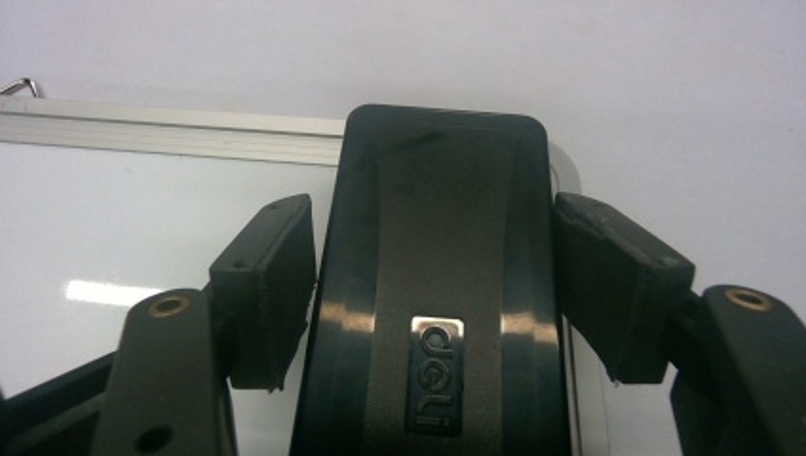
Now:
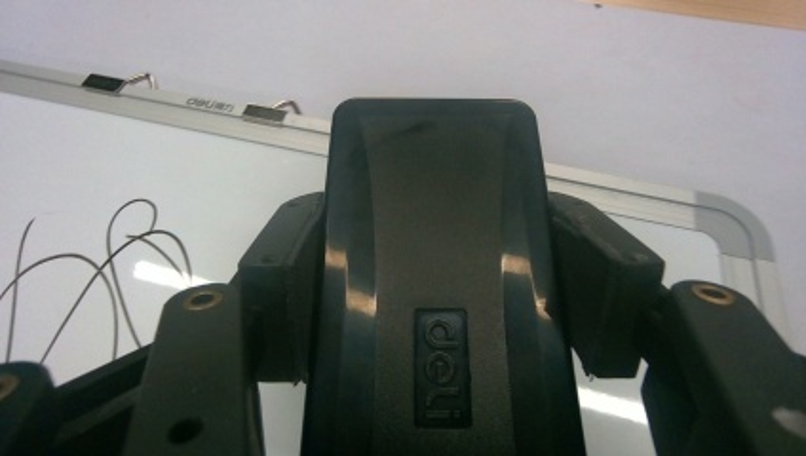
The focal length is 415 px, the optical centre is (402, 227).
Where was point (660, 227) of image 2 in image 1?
hidden
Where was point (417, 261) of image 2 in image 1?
moved
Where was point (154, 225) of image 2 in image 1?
out of view
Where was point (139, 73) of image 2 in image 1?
out of view
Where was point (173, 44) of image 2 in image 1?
out of view
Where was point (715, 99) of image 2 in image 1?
[544, 25]
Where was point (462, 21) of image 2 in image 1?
out of view
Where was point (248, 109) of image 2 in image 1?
out of view
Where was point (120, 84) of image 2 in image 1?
out of view
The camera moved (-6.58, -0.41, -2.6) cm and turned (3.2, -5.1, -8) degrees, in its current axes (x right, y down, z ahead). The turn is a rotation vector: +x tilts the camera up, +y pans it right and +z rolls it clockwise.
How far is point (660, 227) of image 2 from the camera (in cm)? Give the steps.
In image 1: hidden, so can't triangulate
Depth ~ 16.0 cm
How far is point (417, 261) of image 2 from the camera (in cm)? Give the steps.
In image 1: it moved, so can't triangulate
Depth ~ 8.0 cm
